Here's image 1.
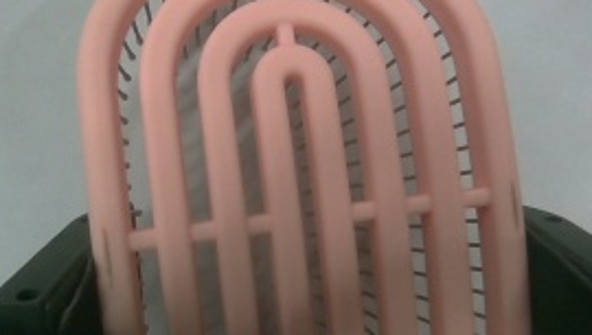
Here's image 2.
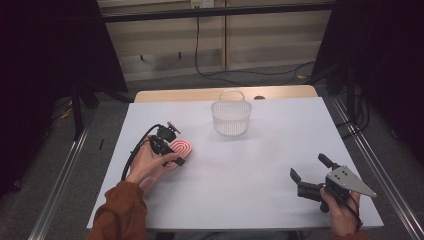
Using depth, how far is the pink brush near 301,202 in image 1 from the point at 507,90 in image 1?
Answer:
around 0.082 m
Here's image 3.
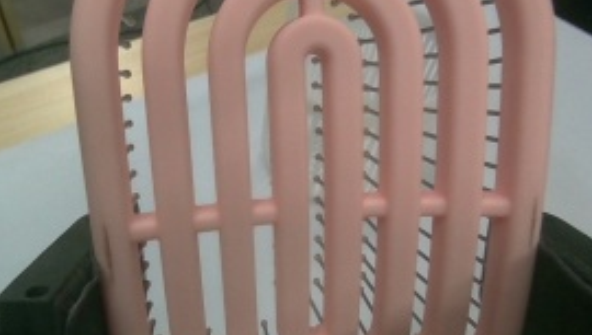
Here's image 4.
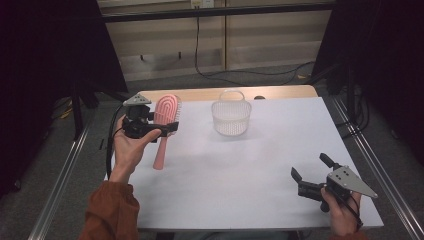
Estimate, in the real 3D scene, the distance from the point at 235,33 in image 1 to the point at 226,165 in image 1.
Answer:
around 0.021 m
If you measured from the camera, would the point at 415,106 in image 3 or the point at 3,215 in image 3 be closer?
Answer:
the point at 415,106 in image 3
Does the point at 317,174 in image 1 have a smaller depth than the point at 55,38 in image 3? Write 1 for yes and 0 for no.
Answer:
1
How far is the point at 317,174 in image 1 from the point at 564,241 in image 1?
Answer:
around 0.040 m
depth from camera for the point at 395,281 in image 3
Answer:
around 0.076 m
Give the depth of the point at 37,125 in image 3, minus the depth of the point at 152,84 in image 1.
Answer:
0.304 m
